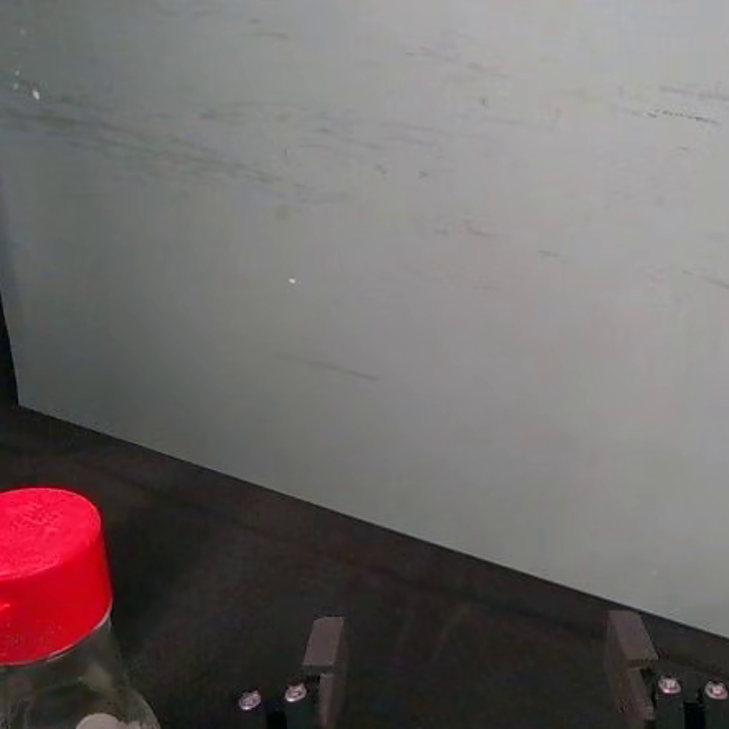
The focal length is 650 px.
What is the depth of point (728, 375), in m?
0.596
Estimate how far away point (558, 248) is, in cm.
59.7
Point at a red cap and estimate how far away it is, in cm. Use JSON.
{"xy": [20, 578], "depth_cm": 12.0}
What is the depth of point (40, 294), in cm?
80.2
